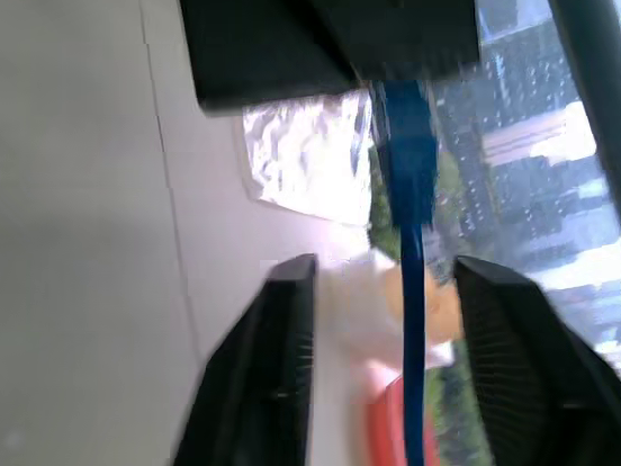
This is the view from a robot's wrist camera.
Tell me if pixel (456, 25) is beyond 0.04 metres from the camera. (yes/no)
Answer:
Yes
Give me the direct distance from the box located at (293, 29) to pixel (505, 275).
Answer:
Roughly 0.061 metres
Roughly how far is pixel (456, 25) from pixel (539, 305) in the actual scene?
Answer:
Roughly 0.052 metres
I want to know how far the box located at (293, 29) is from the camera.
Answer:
Roughly 0.081 metres
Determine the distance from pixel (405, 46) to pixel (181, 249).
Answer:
Roughly 0.222 metres
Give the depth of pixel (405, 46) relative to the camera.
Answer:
Roughly 0.081 metres
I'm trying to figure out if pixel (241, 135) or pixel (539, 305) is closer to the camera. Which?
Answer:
Pixel (539, 305)
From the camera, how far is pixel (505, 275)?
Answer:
Roughly 0.086 metres
